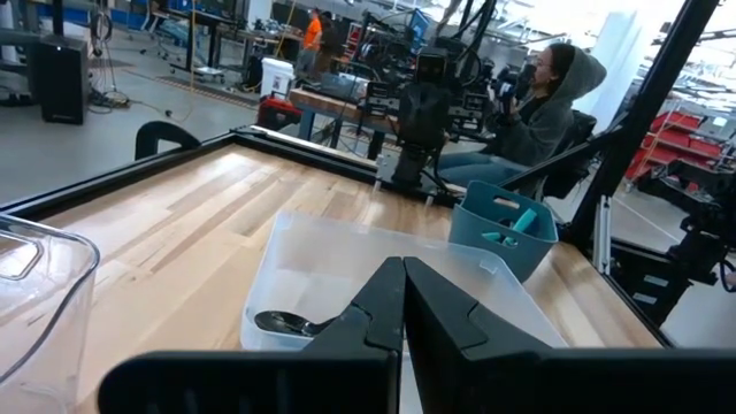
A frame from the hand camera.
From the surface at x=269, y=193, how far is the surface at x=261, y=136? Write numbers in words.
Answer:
Twenty-seven centimetres.
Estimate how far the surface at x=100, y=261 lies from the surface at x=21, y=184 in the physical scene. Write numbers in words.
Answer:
Two hundred thirty-one centimetres.
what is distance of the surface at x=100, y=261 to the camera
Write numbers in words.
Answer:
Thirty-five centimetres.
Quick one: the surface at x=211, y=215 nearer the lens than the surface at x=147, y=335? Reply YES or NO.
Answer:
NO.
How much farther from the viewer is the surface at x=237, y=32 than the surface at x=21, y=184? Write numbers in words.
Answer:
Two hundred forty-seven centimetres.
